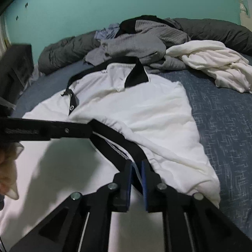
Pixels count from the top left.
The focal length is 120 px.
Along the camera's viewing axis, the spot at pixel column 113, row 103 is 22.1 centimetres out.
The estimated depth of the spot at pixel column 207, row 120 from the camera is 15.6 centimetres.
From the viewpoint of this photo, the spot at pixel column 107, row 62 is 30.4 centimetres away.
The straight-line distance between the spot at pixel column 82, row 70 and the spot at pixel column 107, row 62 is 24.7 centimetres.
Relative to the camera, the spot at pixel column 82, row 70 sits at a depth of 48.5 centimetres.
